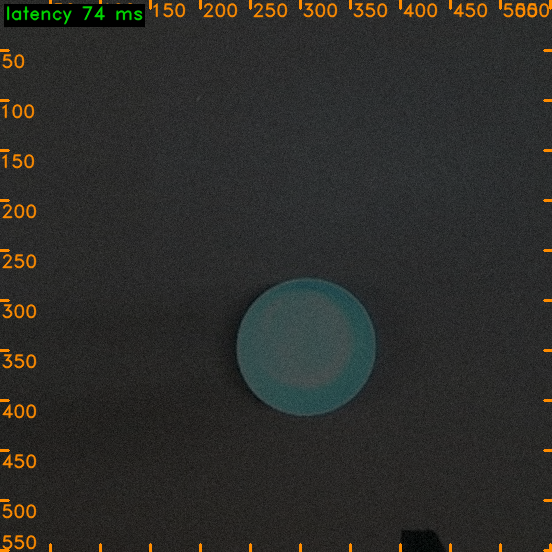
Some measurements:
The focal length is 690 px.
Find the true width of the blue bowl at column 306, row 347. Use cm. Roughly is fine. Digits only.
12
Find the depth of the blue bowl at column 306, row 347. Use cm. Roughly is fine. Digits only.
61
